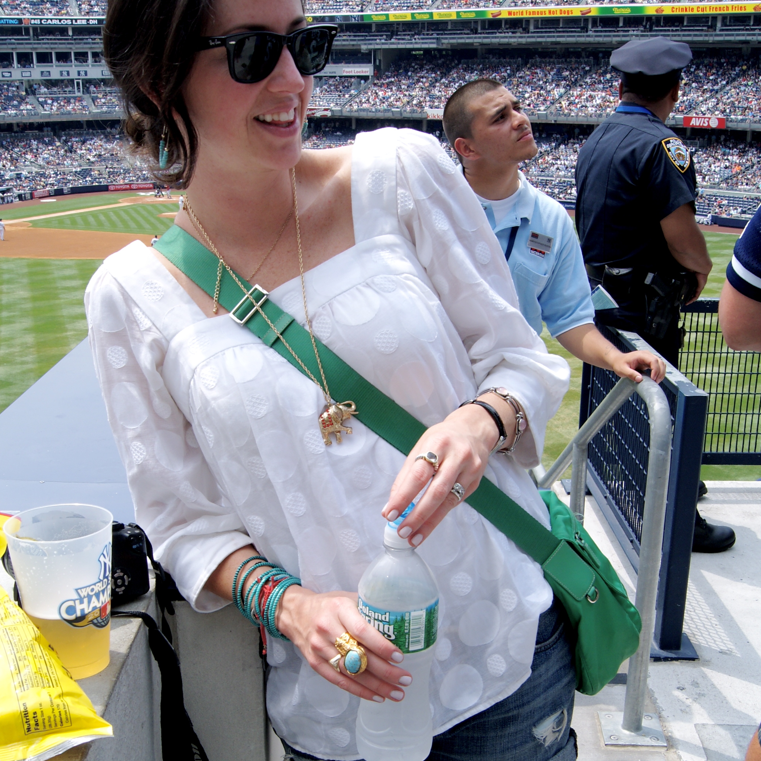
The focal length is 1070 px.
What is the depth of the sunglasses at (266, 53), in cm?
106.3
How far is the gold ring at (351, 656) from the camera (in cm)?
92.5
